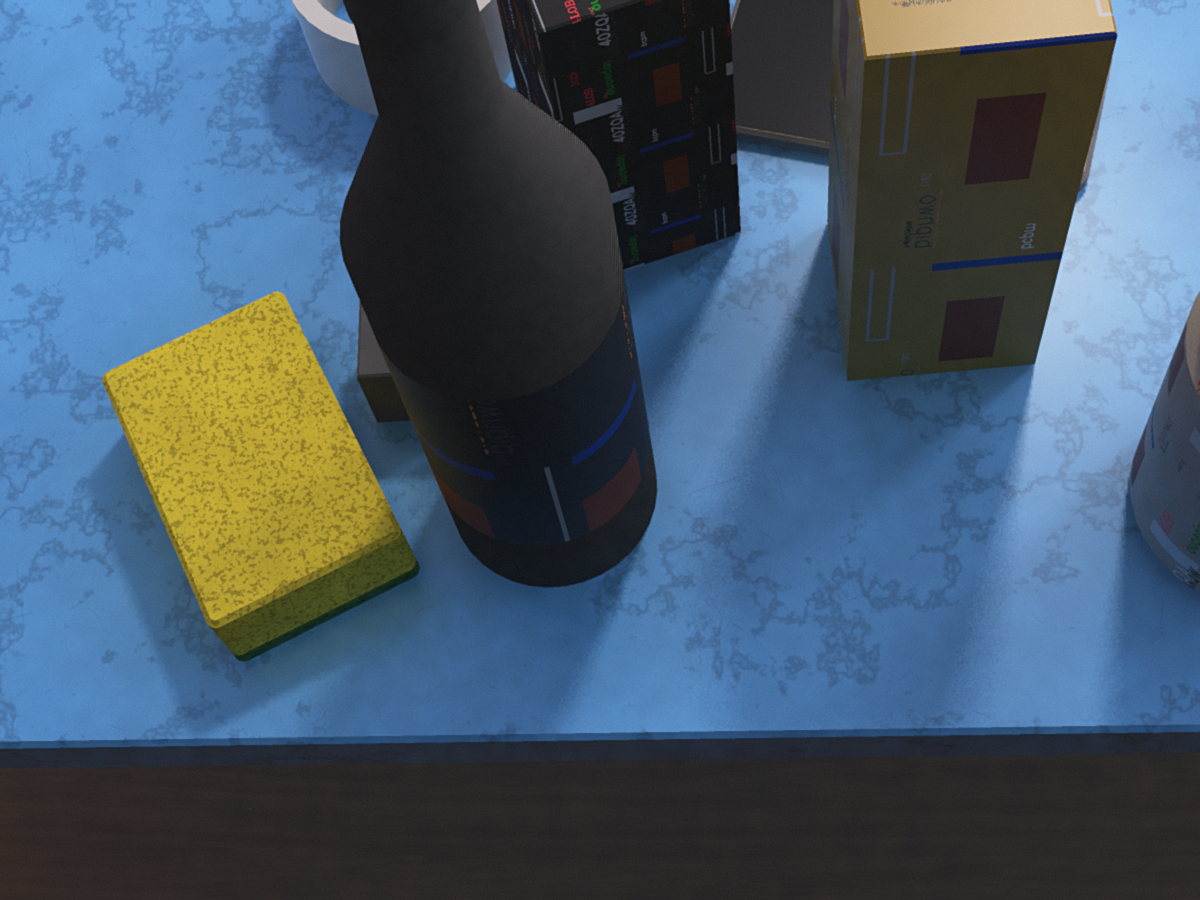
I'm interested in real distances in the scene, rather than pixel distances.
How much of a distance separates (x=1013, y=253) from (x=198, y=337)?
0.290m

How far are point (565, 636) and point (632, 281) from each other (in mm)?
145

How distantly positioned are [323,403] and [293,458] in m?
0.023

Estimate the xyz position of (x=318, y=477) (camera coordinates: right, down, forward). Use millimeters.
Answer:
(-98, 10, 650)

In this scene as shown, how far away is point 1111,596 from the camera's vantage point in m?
0.645

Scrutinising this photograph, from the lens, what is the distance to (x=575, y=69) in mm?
600

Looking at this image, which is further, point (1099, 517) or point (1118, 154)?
point (1118, 154)

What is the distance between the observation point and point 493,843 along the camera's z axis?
1.344 metres

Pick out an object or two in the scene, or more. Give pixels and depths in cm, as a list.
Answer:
- sponge (258,477): 65.2 cm

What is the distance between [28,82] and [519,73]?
220 millimetres

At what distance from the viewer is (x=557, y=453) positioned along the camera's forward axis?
0.570 m

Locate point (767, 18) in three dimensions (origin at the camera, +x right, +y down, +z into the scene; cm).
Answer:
(6.8, -17.4, 75.3)

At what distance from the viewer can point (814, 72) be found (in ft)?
2.426

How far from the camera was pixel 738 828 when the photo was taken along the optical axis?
4.369 feet

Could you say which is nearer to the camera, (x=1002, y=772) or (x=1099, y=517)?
(x=1099, y=517)

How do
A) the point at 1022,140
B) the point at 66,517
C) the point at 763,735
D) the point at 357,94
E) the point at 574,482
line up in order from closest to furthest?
the point at 1022,140 < the point at 574,482 < the point at 763,735 < the point at 66,517 < the point at 357,94

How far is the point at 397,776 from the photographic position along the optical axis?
1.372m

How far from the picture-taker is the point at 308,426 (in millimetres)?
659
